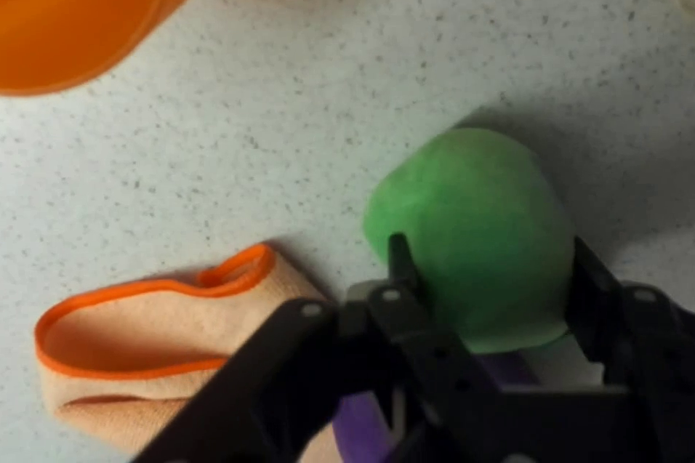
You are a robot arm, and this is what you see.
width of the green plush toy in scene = 48mm
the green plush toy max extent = 68mm
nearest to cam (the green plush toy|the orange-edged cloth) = the green plush toy
